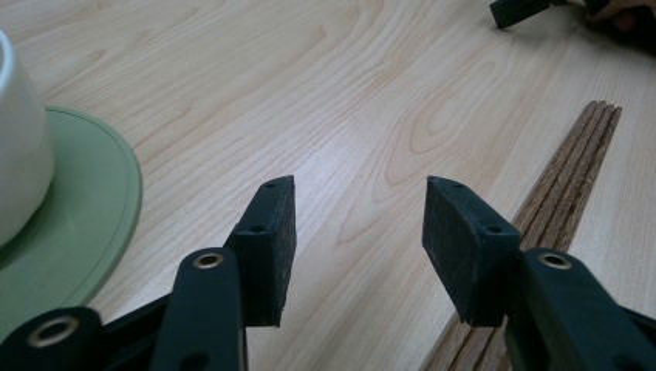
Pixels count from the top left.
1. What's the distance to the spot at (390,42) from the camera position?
0.270 m, roughly.
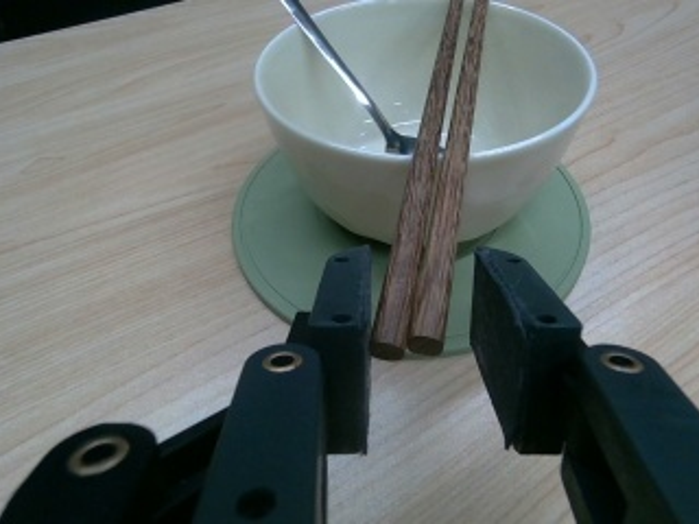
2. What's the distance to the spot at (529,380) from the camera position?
0.073 m, roughly.
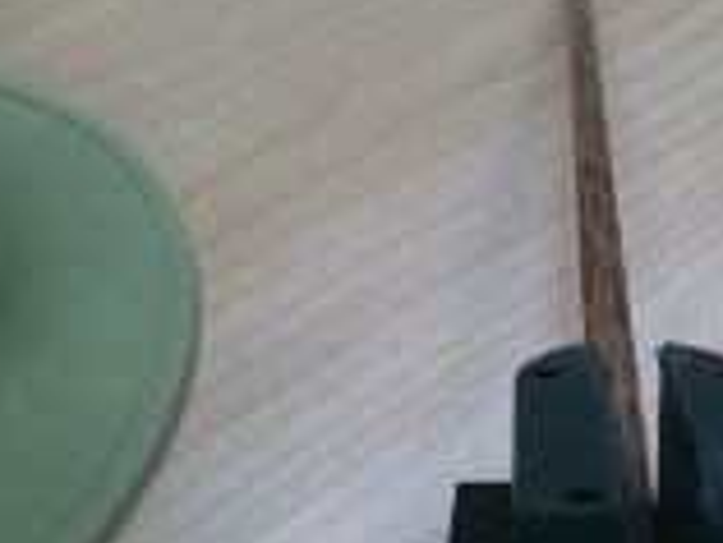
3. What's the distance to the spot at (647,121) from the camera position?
0.218 m, roughly.
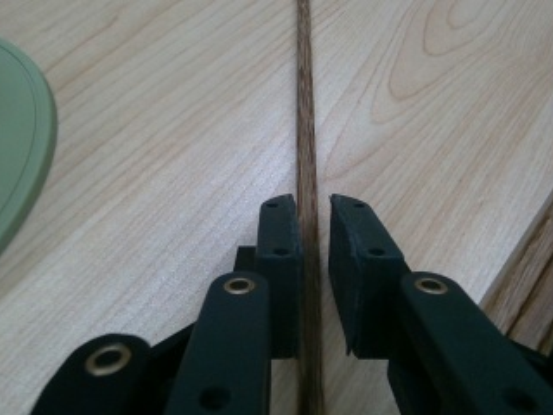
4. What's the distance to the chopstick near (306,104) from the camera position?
0.142 m, roughly.
